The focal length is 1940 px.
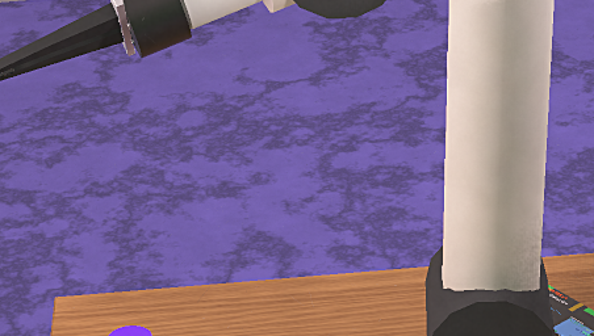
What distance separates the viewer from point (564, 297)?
165.4 cm

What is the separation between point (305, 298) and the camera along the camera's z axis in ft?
5.72

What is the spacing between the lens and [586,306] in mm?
1704

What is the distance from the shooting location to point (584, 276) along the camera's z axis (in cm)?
174.7

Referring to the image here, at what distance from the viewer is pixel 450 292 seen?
144.1 cm

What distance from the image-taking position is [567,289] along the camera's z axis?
1730 millimetres
